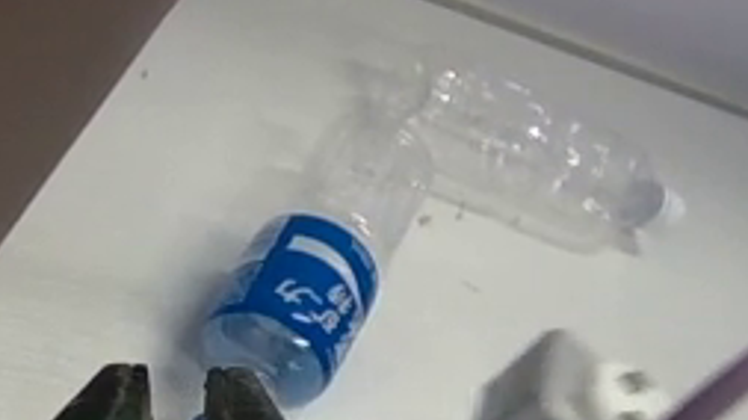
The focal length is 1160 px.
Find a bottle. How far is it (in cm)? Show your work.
Position in the image: (285, 320)
Opposite edges: (267, 222), (380, 286)
Size in the image = √((380 - 267)² + (286 - 222)²) = 130 px
Physical size ≈ 5.9 cm
Distance from the camera = focal length · physical size / size in the image = 1160 · 5.9 / 130 = 52.6 cm
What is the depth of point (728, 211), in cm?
83.0
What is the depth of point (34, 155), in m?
0.385
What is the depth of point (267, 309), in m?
0.487
